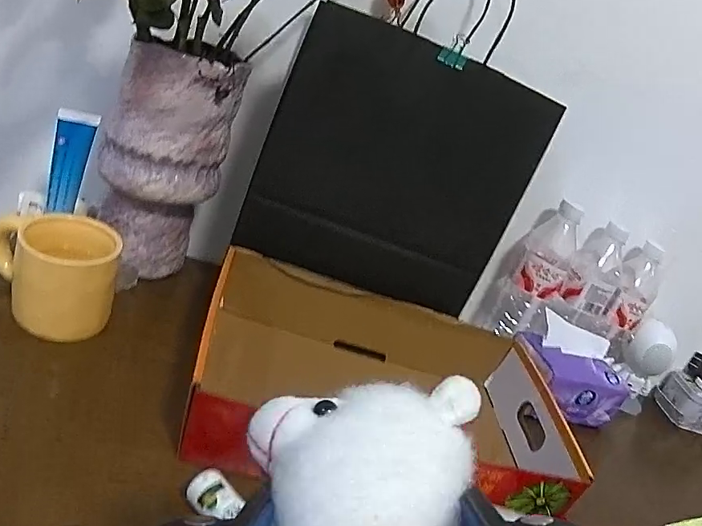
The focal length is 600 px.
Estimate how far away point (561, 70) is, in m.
0.618
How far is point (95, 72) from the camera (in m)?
0.567
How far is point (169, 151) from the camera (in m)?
0.509
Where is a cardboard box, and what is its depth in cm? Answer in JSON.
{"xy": [285, 331], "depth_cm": 61.2}
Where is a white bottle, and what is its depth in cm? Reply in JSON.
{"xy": [534, 281], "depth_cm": 70.4}
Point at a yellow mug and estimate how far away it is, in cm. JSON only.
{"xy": [62, 266], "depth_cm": 42.3}
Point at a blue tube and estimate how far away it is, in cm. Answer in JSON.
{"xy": [75, 128], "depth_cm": 51.4}
